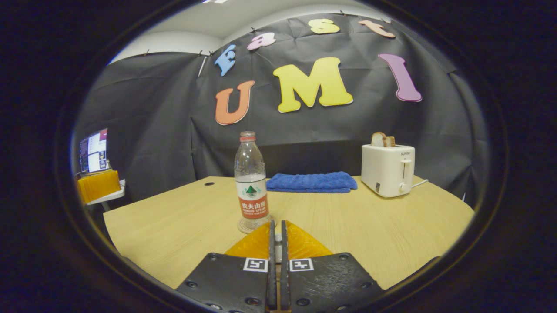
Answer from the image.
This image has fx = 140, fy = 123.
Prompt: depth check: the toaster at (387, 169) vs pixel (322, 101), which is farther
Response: pixel (322, 101)

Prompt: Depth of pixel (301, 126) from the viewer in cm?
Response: 65.7

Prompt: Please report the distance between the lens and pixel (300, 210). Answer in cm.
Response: 36.5

